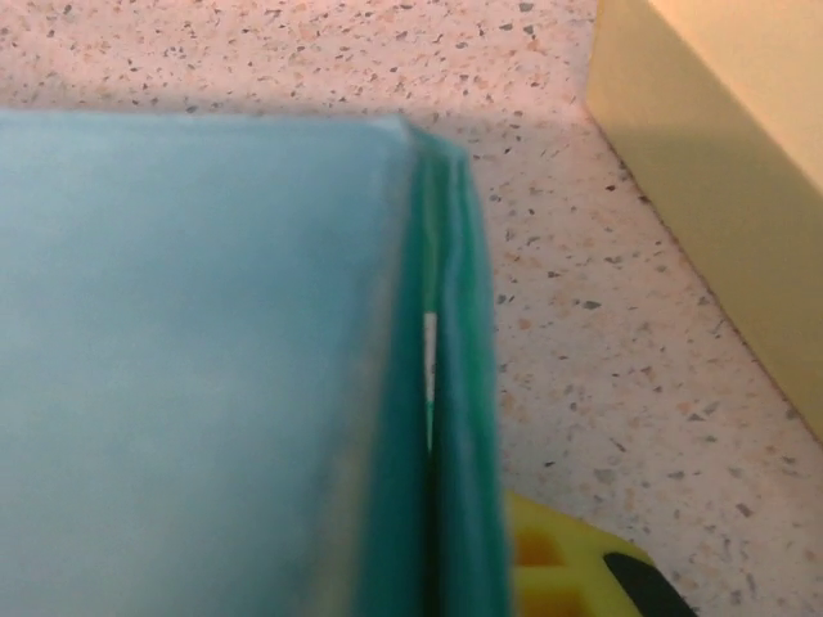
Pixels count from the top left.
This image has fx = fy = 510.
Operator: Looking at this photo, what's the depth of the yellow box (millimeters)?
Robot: 91
